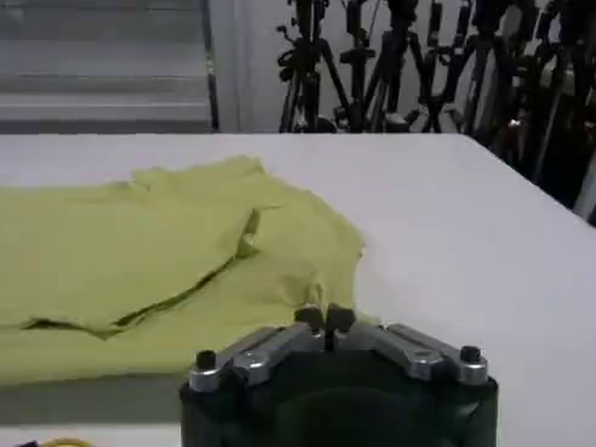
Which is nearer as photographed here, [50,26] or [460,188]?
[460,188]

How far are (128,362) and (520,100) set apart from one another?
1312 mm

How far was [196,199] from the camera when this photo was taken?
1.386ft

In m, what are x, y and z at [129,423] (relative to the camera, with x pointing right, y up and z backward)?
(-0.088, -0.104, -0.210)

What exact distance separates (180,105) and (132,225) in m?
0.775

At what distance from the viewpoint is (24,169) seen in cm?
52.3

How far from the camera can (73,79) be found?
131.7 centimetres

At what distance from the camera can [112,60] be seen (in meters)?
1.356

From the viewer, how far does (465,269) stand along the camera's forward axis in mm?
333

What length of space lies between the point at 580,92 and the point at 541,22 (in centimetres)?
36.0

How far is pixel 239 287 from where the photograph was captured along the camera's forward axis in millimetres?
287

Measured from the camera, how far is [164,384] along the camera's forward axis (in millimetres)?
232

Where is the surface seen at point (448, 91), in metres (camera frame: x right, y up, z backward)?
(0.526, 0.458, -1.385)

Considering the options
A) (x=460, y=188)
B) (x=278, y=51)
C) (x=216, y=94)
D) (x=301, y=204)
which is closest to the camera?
(x=301, y=204)

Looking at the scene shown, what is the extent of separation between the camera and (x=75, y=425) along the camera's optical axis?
0.209 metres

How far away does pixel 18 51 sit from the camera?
133.8 cm

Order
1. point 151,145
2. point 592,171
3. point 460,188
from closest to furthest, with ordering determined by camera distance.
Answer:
point 460,188 < point 151,145 < point 592,171

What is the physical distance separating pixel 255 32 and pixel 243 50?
3.04 inches

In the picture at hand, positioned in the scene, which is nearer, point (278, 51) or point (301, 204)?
point (301, 204)

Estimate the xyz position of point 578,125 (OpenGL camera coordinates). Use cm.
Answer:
(82.8, 28.8, -114.5)

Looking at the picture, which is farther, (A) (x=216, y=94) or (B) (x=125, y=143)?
(A) (x=216, y=94)

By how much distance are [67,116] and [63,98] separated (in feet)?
0.329

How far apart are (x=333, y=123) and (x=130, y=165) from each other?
2.545 feet
